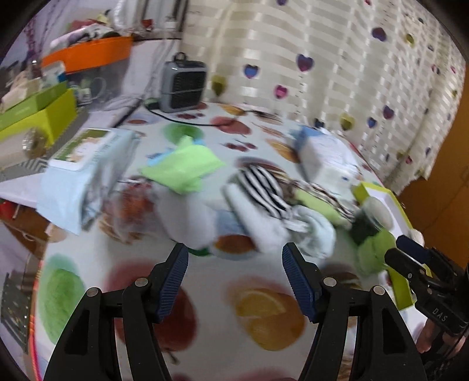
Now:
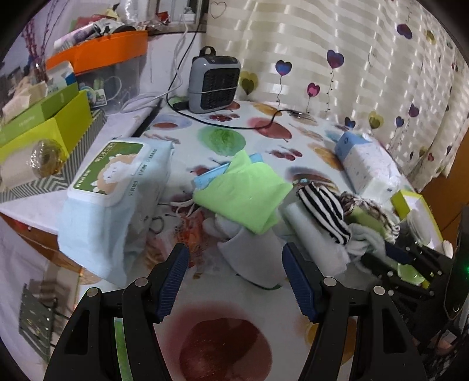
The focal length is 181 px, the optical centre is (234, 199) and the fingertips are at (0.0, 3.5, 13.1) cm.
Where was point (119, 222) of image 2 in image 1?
[80, 182]
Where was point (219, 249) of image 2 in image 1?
[157, 215]
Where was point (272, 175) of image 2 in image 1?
[208, 155]
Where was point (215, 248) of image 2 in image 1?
[154, 214]
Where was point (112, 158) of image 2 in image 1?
[85, 139]
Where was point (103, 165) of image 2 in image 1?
[76, 144]
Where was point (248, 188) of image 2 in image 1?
[182, 162]
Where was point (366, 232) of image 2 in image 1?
[311, 213]
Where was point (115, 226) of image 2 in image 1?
[77, 186]
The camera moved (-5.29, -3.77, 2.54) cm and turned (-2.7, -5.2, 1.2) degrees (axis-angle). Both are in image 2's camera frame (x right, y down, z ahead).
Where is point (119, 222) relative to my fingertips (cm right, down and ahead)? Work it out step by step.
Match in image 1: (80, 182)
Lens distortion: too large to triangulate
Depth ≈ 11.8 cm
Right of the camera ≈ -8.8 cm
Down from the camera ≈ 1.8 cm
From the fingertips = (right, down, depth) − fingertips = (-8.8, 1.8, 11.8) − (0.0, 3.5, 13.1) = (-8.8, -1.7, -1.3) cm
Would closing now pinch that exact spot? no
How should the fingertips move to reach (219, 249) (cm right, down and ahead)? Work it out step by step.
Match in image 1: (157, 215)
Lens distortion: too large to triangulate
Depth ≈ 16.6 cm
Right of the camera ≈ -1.4 cm
Down from the camera ≈ 4.8 cm
From the fingertips = (right, down, depth) − fingertips = (-1.4, 4.8, 16.6) − (0.0, 3.5, 13.1) = (-1.4, 1.3, 3.5) cm
Would closing now pinch that exact spot? no
